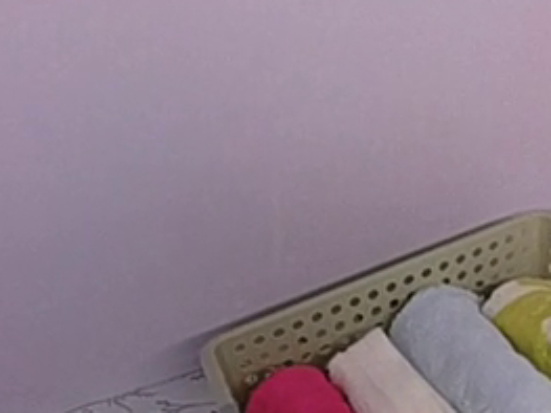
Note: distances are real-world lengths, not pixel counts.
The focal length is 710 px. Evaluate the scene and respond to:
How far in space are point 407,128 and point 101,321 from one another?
27.6 centimetres

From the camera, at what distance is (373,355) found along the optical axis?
0.468 m

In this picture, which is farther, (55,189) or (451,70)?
(451,70)

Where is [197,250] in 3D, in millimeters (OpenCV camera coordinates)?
(-58, 33, 529)

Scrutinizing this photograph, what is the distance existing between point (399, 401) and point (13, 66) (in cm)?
32.5

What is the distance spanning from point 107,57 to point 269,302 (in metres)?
0.239

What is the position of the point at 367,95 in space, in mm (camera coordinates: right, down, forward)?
(65, -79, 501)

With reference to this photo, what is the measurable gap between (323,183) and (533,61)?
188mm

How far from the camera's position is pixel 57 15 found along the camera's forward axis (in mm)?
420

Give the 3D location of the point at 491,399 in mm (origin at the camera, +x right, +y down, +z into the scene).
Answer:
(138, 121, 427)

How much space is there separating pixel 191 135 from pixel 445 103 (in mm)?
189

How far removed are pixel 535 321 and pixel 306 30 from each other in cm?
25.2

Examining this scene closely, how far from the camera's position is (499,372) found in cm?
43.8

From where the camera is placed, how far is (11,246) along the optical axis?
487 millimetres

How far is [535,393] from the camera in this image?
41.7 centimetres

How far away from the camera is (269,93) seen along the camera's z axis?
483 mm

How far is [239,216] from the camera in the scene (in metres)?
0.525

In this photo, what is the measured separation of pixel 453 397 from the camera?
453 mm

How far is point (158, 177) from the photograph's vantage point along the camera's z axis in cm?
49.3

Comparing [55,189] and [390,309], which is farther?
[390,309]
